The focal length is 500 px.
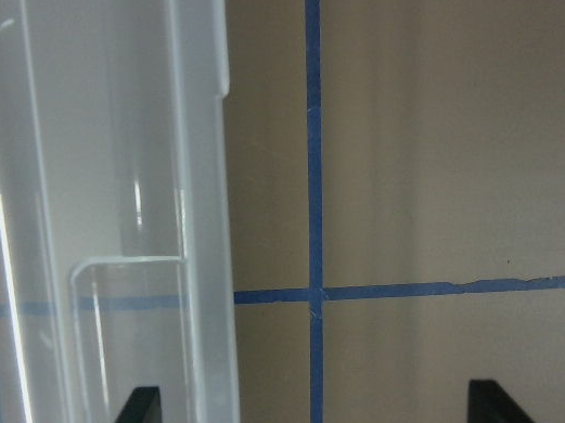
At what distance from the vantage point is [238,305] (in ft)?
1.212

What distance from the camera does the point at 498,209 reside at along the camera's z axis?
14.89 inches

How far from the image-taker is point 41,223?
344 millimetres

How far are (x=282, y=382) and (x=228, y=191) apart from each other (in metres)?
0.153

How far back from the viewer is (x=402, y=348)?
0.390m

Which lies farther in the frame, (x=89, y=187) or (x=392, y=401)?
(x=392, y=401)

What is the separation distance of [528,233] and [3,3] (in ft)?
1.319

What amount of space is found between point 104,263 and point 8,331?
8.5 centimetres

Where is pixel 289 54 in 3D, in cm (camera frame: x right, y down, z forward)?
(0.4, -10.7, 34.3)

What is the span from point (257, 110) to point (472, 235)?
186 millimetres

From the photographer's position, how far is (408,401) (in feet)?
1.306

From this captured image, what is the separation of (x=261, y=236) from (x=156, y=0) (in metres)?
0.175

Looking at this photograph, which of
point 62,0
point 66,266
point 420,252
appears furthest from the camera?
point 420,252

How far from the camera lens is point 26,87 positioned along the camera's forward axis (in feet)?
1.077

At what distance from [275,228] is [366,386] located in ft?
0.477

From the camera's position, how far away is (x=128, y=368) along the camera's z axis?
369mm

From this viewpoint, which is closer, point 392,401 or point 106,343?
point 106,343

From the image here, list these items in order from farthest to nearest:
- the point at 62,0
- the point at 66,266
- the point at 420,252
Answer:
the point at 420,252, the point at 66,266, the point at 62,0

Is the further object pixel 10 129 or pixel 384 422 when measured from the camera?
pixel 384 422

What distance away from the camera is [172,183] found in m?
0.349

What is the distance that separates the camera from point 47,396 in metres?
0.365

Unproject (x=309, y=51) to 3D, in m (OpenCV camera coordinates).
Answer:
(0.019, -0.110, 0.344)

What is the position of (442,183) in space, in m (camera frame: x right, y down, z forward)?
(0.118, -0.020, 0.370)
